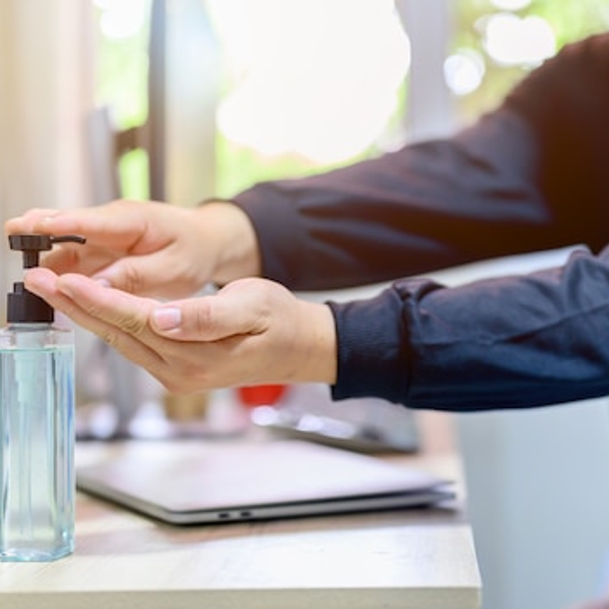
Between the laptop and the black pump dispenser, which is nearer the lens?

the black pump dispenser

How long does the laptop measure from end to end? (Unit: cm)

27.5 centimetres

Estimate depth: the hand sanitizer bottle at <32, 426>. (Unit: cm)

107.6 centimetres

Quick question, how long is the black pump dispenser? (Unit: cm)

5.4 centimetres

